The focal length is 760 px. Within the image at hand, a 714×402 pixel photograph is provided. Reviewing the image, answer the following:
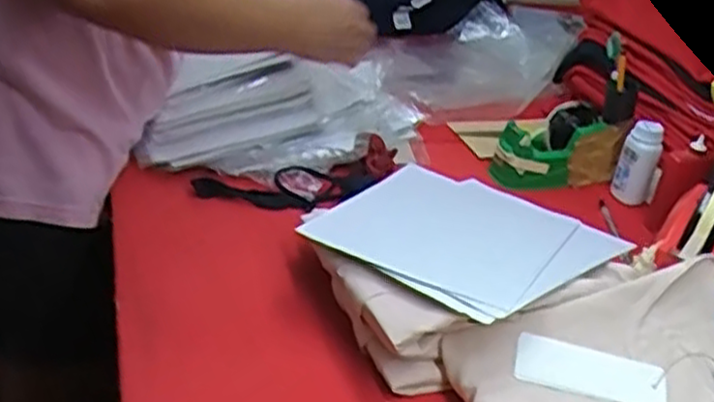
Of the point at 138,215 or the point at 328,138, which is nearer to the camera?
the point at 138,215

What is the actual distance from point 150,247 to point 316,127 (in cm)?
28.4

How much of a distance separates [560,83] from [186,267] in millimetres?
697

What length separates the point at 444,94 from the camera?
3.644ft

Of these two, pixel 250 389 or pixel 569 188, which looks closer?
pixel 250 389

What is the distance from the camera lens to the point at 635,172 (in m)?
0.905

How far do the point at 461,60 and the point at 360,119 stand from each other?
45.2cm

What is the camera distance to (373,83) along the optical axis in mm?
1060

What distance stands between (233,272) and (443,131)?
450 mm

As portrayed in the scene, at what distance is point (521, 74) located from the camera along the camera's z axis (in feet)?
3.995

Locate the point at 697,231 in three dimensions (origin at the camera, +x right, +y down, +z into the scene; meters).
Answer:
(0.329, 0.029, 0.732)

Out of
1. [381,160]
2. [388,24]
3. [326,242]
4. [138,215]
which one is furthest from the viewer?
[388,24]

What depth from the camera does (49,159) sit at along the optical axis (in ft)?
2.537

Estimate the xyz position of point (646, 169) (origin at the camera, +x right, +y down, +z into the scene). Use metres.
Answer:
(0.345, -0.037, 0.902)

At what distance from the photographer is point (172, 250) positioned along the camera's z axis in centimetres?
72.6

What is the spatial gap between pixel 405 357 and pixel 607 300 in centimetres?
19.1

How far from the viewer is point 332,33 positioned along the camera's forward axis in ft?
3.064

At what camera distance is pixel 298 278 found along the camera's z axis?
721 mm

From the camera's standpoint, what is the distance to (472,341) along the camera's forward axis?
61.8 cm

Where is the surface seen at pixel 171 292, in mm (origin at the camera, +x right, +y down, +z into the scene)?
(-166, 82, 681)

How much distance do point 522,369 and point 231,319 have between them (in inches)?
9.90

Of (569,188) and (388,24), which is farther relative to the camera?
(388,24)

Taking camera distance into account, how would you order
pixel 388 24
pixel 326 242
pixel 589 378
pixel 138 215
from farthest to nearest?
pixel 388 24 > pixel 138 215 > pixel 326 242 > pixel 589 378
